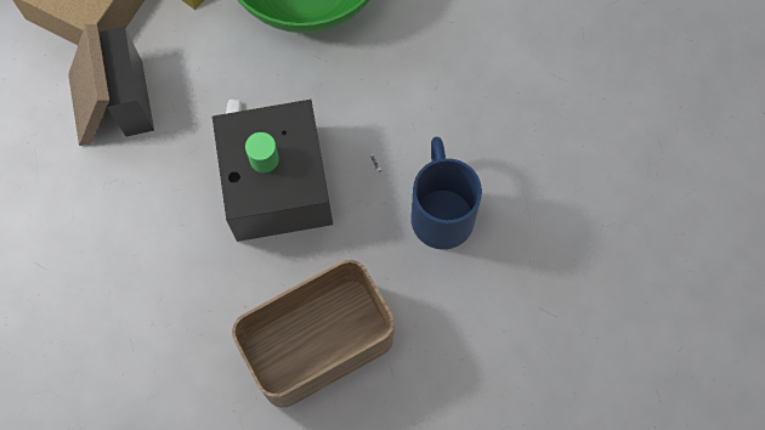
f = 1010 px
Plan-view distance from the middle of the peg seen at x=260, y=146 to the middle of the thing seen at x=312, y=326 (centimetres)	17.5 cm
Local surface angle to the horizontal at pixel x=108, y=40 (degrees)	0 deg
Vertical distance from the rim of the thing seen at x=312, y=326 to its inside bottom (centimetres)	7.1 cm
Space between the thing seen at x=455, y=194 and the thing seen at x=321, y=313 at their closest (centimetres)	7.3 cm
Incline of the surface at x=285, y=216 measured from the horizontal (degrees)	90 deg
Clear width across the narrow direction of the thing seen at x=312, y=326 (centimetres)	7.9 cm
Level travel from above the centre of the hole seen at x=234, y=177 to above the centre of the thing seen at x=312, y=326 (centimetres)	16.9 cm
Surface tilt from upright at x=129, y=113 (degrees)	0 deg
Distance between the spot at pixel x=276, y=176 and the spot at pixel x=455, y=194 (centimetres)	19.1 cm
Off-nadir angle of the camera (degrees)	18 deg
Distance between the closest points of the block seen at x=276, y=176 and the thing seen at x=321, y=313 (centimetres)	6.0 cm
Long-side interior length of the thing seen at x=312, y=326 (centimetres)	13.4 cm
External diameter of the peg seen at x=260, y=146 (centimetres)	2.8 cm
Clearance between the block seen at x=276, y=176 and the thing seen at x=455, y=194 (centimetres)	8.0 cm
